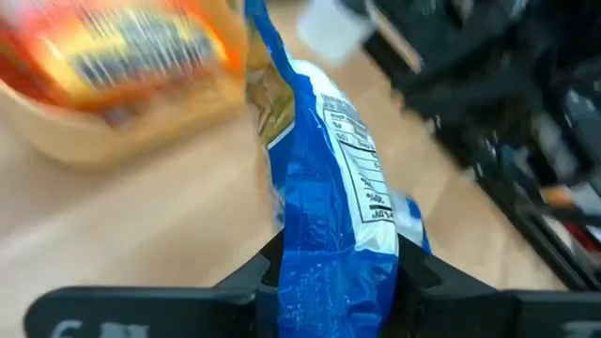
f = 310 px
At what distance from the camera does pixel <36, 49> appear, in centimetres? 15.8 centimetres.
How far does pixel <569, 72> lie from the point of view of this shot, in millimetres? 194 millimetres.
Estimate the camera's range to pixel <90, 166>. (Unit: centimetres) 20.9 centimetres.
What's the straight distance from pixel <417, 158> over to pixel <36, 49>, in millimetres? 449 millimetres.
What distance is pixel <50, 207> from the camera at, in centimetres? 19.4 centimetres.
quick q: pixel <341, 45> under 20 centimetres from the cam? Nope.
